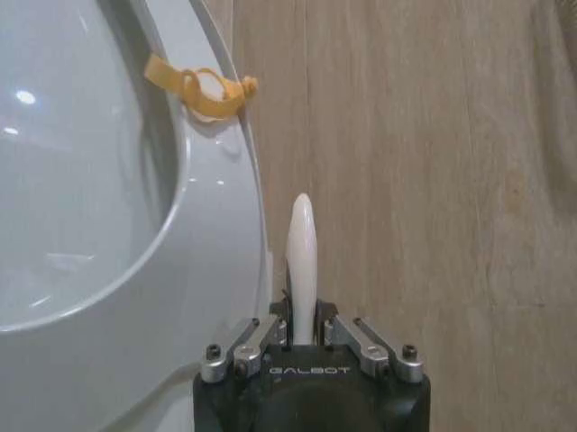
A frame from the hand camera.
- dist pixel (569, 88) to pixel (512, 118) (m): 0.06
- dist pixel (459, 301) to pixel (438, 203) (m): 0.11
- dist pixel (343, 208) to pixel (576, 319) (m): 0.31
- depth of pixel (512, 118) (m): 0.38
- depth at pixel (343, 208) (m): 0.51
- pixel (576, 319) distance from viewpoint (m): 0.33
- pixel (569, 88) z distance from camera (m): 0.35
